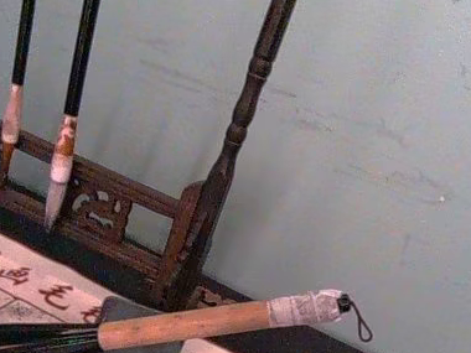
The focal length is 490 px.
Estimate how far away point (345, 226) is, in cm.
41.2
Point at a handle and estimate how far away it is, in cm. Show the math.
Pixel: (314, 306)
Edge pixels: (99, 339), (343, 303)
Apparent span = √((343 − 99)² + (339 − 303)²) = 247 px
Actual span ≈ 11.3 cm
Depth = focal length × actual span ÷ apparent span = 490 × 11.3 ÷ 247 = 22.4 cm
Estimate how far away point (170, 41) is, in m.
0.398
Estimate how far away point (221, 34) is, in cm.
38.5
